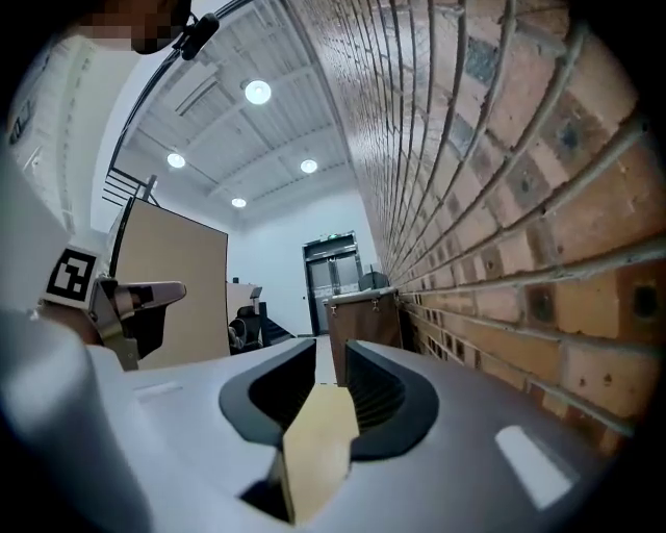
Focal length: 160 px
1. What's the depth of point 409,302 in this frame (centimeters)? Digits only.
90.4
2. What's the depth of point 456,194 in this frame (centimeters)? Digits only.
22.3
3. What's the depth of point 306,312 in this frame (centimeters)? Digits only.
516.4
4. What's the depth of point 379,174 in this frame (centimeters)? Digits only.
89.0
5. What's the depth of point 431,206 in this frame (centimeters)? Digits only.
34.3
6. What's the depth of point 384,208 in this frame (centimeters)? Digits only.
108.3
